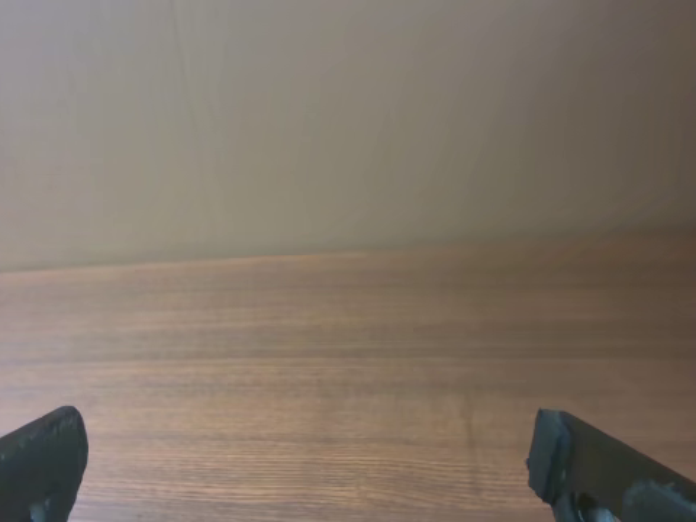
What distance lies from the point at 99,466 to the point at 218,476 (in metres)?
0.09

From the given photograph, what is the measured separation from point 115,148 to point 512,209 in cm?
52.4

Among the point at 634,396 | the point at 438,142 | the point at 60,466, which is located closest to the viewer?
the point at 60,466

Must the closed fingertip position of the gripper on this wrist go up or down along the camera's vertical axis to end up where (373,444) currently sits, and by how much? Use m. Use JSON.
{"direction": "down", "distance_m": 0.094}

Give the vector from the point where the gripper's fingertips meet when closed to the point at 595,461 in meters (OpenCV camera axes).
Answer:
(0.047, -0.002, -0.016)

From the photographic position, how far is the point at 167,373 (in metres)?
0.42

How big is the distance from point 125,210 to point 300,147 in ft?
0.87

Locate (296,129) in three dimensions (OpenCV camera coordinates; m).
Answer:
(-0.065, -0.163, 0.582)

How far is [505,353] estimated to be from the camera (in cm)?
41.4

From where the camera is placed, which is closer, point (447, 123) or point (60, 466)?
point (60, 466)

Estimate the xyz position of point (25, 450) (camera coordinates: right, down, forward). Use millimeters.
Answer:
(-51, 30, 71)

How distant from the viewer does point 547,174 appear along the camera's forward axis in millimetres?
597

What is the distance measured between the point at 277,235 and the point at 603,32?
17.61 inches

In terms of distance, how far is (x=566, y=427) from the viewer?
88mm

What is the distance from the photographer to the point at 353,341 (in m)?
0.45

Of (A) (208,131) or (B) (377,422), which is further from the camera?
(A) (208,131)

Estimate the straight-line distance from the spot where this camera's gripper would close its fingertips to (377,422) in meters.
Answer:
0.27

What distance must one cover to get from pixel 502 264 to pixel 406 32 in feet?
0.94

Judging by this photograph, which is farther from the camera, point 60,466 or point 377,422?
point 377,422

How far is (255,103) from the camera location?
1.870 feet

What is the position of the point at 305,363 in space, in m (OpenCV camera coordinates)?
(-0.039, 0.092, 0.422)

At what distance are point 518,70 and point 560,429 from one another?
54.1 centimetres

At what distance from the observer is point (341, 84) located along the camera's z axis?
0.56 meters

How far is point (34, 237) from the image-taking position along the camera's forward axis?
2.166 ft

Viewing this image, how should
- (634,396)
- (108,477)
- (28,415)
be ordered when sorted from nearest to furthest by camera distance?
(108,477) → (634,396) → (28,415)

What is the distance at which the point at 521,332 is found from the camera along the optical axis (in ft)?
1.44

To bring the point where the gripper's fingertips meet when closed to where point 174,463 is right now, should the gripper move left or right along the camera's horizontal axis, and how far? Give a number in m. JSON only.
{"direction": "left", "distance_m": 0.118}
